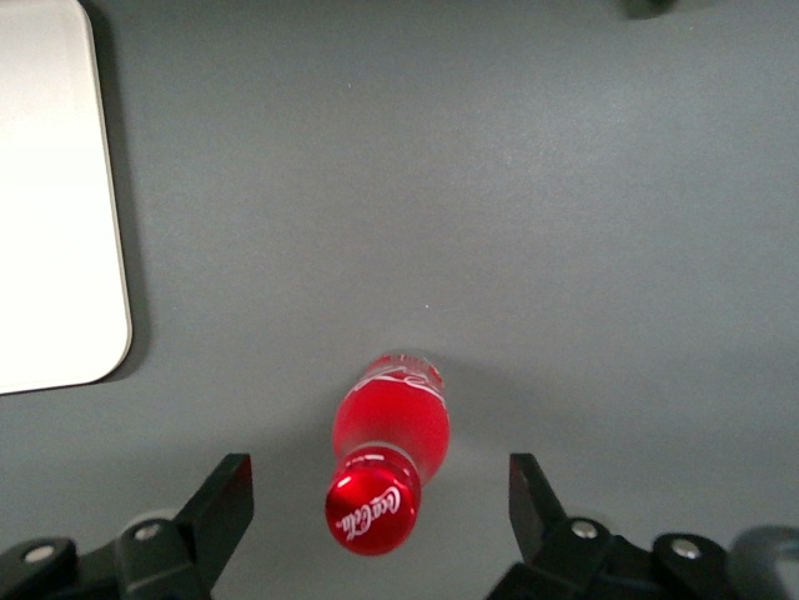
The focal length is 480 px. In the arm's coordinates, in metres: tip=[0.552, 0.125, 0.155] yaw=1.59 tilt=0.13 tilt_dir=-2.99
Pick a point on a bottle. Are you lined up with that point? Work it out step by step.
Bottle: pixel (392, 421)
Going straight down, the gripper lands at: (375, 466)
Error right in the image ~ 0.005 m
Error up in the image ~ 0.011 m
Image right, in the arm's axes = (cos(yaw), sin(yaw)) = (cos(1.59), sin(1.59)) = (-0.019, 1.000)
Image up, in the arm's axes = (-sin(yaw), cos(yaw)) = (-1.000, -0.019)
Move = error right * image right + error up * image up = 0.005 * (-0.019, 1.000) + 0.011 * (-1.000, -0.019) = (-0.011, 0.005) m
Target = tip + move = (0.552, 0.125) + (-0.011, 0.005) = (0.541, 0.130) m
Distance to move = sqrt((-0.011)**2 + 0.005**2) = 0.012 m
Lined up (within 0.02 m)? 0.012 < 0.02, so yes
